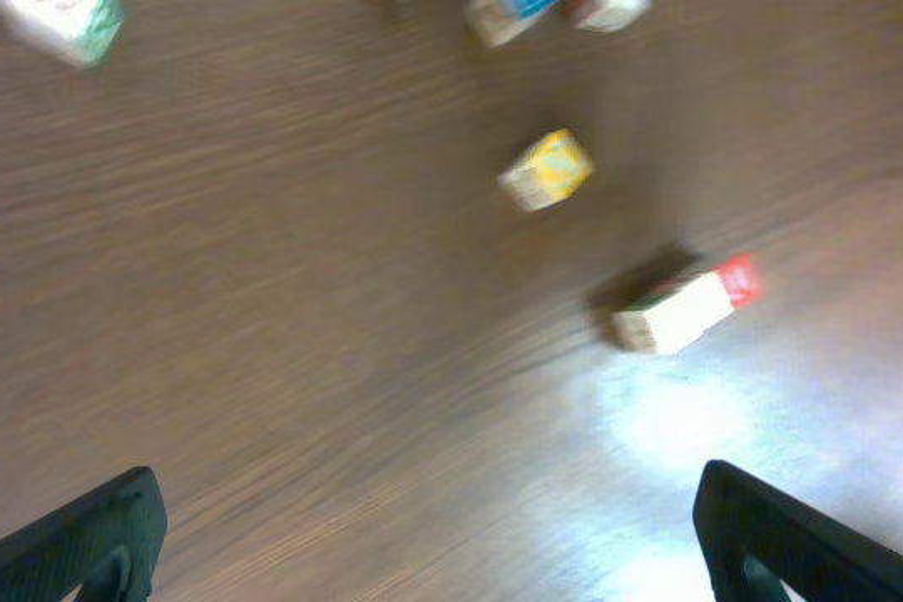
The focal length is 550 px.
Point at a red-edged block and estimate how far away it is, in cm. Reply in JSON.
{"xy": [738, 275], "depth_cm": 35.5}
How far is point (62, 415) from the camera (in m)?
0.245
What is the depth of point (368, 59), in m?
0.310
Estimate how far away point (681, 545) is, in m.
0.364
